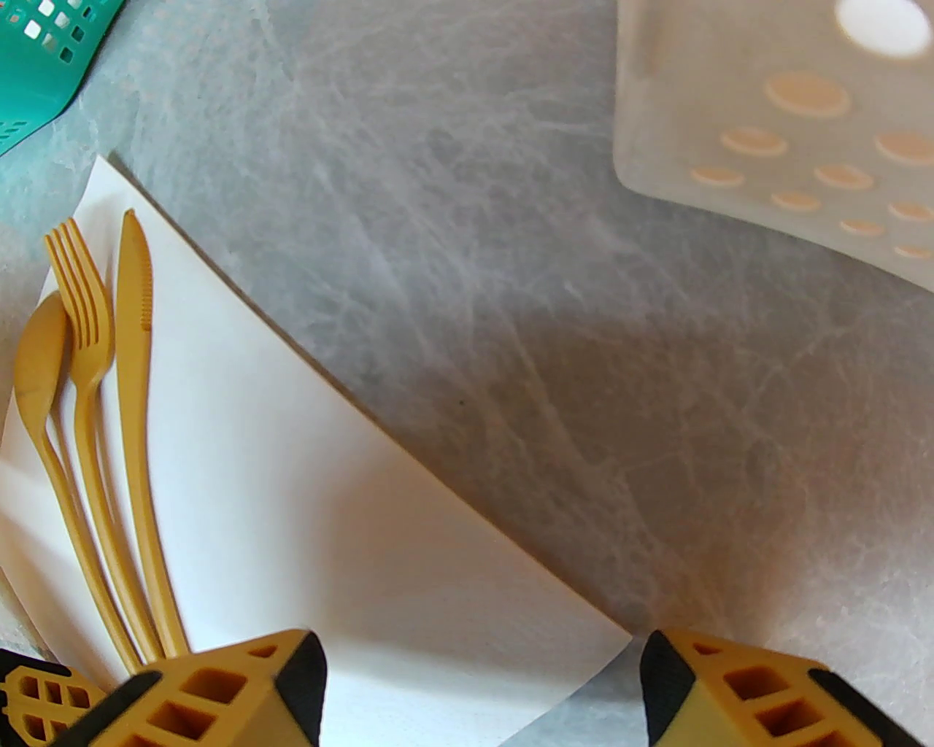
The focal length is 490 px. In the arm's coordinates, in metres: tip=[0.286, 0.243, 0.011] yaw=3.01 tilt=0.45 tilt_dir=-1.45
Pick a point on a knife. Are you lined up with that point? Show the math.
Knife: pixel (135, 307)
Going straight down, the gripper lands at: (487, 623)
Gap right in the image ≈ -0.092 m
Gap up in the image ≈ 0.074 m
Image right, in the arm's axes = (cos(yaw), sin(yaw)) = (cos(3.01), sin(3.01)) = (-0.991, 0.131)
Image up, in the arm's axes = (-sin(yaw), cos(yaw)) = (-0.131, -0.991)
Move = gap right * image right + gap up * image up = -0.092 * (-0.991, 0.131) + 0.074 * (-0.131, -0.991) = (0.081, -0.085) m
New position = tip + move = (0.286, 0.243) + (0.081, -0.085) = (0.367, 0.158) m
Length of the move = sqrt(0.081^2 + (-0.085)^2) = 0.117 m
Lined up (within 0.02 m)? 0.117 >= 0.02, so no
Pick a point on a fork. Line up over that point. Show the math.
Fork: pixel (84, 322)
Going straight down, the gripper lands at: (487, 623)
Gap right in the image ≈ -0.116 m
Gap up in the image ≈ 0.071 m
Image right, in the arm's axes = (cos(yaw), sin(yaw)) = (cos(3.01), sin(3.01)) = (-0.991, 0.131)
Image up, in the arm's axes = (-sin(yaw), cos(yaw)) = (-0.131, -0.991)
Move = gap right * image right + gap up * image up = -0.116 * (-0.991, 0.131) + 0.071 * (-0.131, -0.991) = (0.106, -0.086) m
New position = tip + move = (0.286, 0.243) + (0.106, -0.086) = (0.392, 0.157) m
Length of the move = sqrt(0.106^2 + (-0.086)^2) = 0.136 m
Lined up before moving (within 0.02 m)? 0.136 >= 0.02, so no
